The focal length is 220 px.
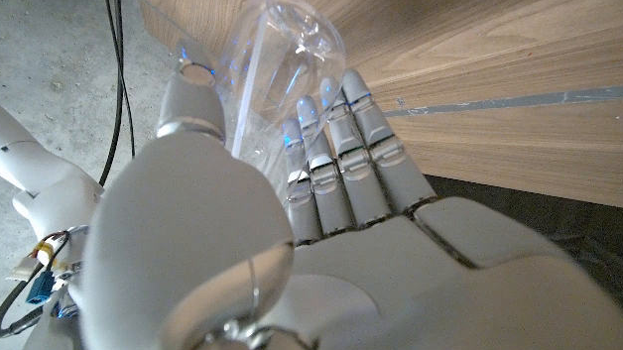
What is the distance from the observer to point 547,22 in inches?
7.69

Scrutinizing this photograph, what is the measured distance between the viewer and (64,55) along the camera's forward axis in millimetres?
612

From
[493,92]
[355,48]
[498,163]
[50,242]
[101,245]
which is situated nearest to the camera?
[101,245]

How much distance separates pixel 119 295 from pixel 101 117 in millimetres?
885

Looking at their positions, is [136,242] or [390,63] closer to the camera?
[136,242]

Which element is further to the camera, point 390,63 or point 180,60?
point 390,63

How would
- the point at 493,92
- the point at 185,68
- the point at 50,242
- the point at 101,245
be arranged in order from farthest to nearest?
1. the point at 493,92
2. the point at 50,242
3. the point at 185,68
4. the point at 101,245

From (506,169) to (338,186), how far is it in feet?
1.472

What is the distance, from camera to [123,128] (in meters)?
0.689

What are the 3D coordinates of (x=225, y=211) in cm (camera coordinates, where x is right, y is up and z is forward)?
(-2.0, -0.8, 5.1)

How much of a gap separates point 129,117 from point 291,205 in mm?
794

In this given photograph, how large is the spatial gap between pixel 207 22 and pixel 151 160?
527 millimetres

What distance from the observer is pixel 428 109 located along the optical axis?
368mm

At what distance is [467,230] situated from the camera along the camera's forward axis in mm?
65

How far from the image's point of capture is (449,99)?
0.325 metres

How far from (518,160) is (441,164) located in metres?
0.147

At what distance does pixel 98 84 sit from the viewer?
2.138ft

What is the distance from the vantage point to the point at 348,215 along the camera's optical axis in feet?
0.340

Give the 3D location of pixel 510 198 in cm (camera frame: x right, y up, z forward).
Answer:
(40.6, -4.5, 46.2)

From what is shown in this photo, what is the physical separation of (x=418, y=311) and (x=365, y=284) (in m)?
0.014

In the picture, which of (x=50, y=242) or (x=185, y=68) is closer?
(x=185, y=68)

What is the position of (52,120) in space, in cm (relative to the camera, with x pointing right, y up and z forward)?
(-73.3, 14.1, 60.8)

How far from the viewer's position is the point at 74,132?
633mm
